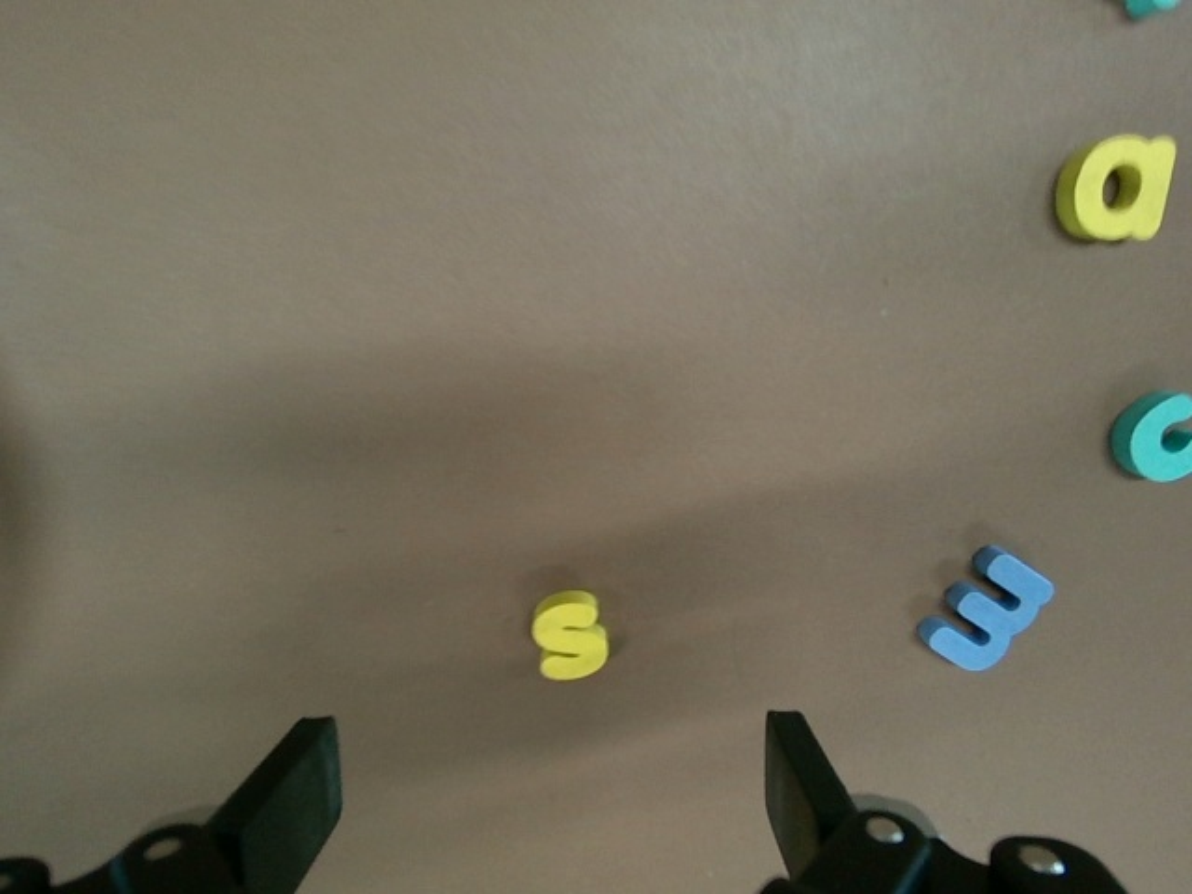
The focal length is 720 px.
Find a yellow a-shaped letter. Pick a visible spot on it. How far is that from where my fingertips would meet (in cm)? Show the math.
Where the fingertips would meet: pixel (556, 728), depth ≈ 16.4 cm
Yellow a-shaped letter: pixel (1140, 159), depth ≈ 18.1 cm
Ahead = object depth − fingertip depth = 18.1 − 16.4 = 1.7 cm
Right of the fingertips ≈ 14.7 cm
Down from the fingertips ≈ -13.7 cm
Straight-line distance = √(ahead² + right² + down²) = √(1.7² + 14.7² + (-13.7)²) = 20.2 cm
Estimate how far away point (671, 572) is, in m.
0.21
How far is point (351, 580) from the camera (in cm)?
20.4
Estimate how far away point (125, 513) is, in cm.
19.4
